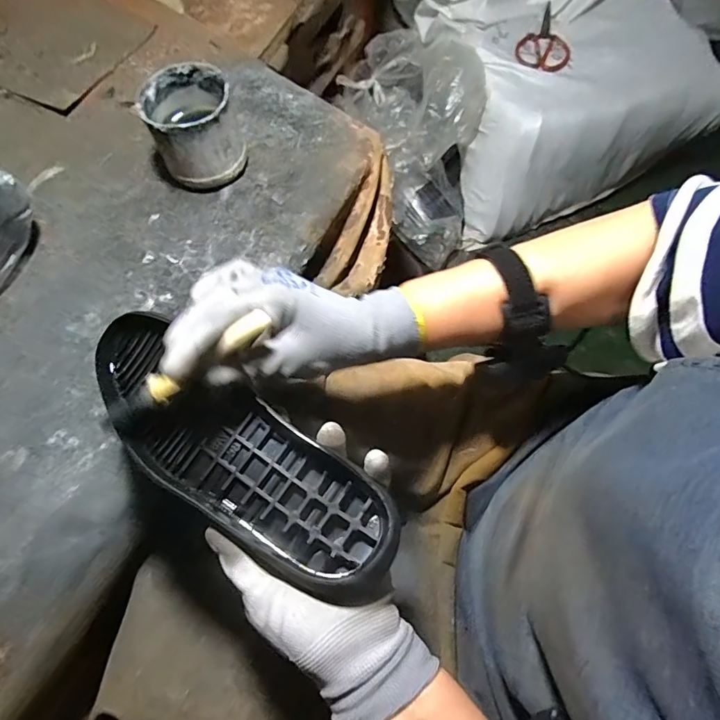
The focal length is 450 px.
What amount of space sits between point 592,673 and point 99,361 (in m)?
0.372

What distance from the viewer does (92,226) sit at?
50.7 centimetres

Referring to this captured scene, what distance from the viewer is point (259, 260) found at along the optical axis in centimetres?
48.5

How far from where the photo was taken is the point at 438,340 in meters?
0.330

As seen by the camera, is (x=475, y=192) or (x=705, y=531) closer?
(x=705, y=531)

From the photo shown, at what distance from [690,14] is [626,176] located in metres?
0.758

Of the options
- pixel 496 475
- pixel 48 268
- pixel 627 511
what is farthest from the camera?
pixel 48 268

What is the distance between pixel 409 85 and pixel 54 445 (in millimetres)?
1051

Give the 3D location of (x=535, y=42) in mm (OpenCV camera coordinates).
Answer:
(384, -695, 990)

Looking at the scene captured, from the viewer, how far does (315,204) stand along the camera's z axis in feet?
1.671

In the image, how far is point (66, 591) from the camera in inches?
15.08

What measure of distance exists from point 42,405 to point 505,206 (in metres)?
0.963

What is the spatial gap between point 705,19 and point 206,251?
1.778 metres

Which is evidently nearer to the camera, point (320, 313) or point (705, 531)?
point (705, 531)

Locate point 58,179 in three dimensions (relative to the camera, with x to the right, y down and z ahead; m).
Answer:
(-0.354, -0.212, 0.531)

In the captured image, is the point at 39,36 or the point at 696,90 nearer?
the point at 39,36

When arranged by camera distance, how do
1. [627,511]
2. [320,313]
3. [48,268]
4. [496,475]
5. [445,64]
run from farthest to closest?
[445,64]
[48,268]
[496,475]
[320,313]
[627,511]

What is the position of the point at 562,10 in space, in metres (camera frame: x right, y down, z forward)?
(0.462, -0.797, 1.033)

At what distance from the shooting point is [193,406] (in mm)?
353

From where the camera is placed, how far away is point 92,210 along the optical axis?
516mm

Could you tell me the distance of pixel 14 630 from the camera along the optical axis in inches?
14.66

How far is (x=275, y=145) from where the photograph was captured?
0.549 m

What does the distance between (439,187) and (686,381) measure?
0.917m
